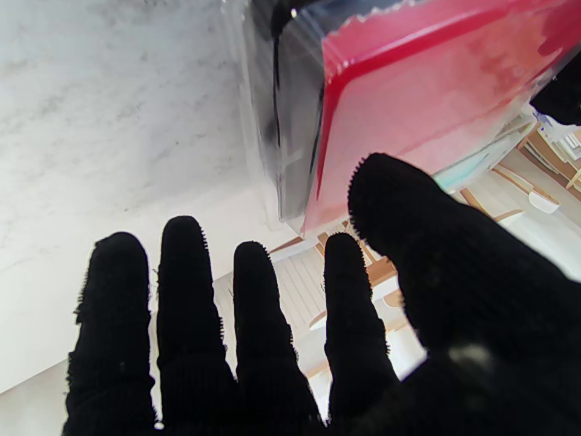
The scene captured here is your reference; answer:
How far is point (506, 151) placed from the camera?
0.977ft

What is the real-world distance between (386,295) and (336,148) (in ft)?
1.328

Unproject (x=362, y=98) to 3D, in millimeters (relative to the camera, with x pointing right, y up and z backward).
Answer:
(22, 36, -99)

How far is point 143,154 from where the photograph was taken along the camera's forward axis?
15.5 cm

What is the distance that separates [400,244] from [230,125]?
126mm

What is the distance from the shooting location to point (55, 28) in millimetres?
94

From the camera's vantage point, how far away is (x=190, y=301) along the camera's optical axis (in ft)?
0.336

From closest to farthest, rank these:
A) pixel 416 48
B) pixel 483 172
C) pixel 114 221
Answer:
pixel 416 48 < pixel 114 221 < pixel 483 172

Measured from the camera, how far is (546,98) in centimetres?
18.9

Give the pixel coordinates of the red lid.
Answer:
(433, 91)

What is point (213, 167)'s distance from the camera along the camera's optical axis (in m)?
0.194

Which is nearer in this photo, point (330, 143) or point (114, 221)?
point (330, 143)

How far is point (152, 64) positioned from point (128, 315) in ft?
0.283

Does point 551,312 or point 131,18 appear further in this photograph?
point 131,18

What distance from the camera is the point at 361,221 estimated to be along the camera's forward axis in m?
0.078

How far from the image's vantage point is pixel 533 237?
1.730 ft

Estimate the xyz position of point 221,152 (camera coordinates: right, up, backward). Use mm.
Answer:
(-39, 36, -186)

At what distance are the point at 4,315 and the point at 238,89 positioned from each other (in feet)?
0.703
